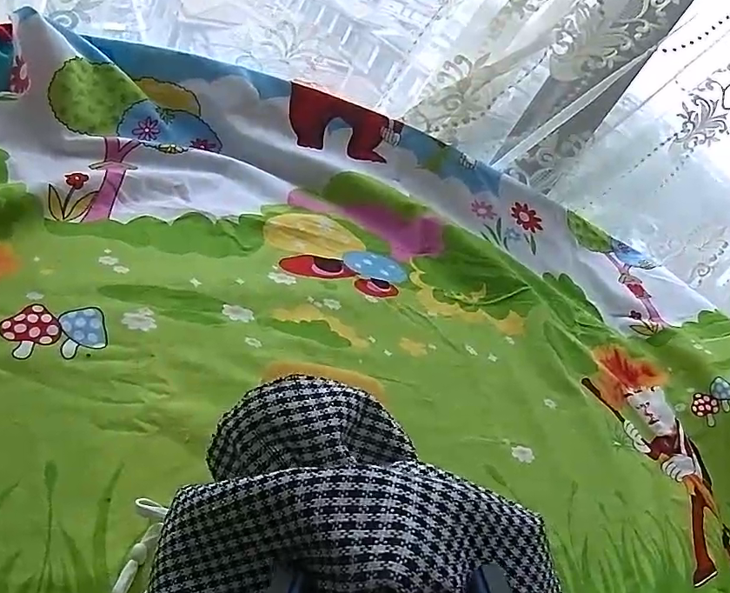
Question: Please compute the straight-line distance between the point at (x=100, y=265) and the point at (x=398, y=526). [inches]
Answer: roughly 11.2 inches

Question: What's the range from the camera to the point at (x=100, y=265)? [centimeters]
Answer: That's 31.6 centimeters.

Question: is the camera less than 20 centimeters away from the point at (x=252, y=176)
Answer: no

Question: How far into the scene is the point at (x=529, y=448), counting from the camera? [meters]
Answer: About 0.352 meters.

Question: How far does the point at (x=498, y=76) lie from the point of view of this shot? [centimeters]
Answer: 54.2 centimeters from the camera.

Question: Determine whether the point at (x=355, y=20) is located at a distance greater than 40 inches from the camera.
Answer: no

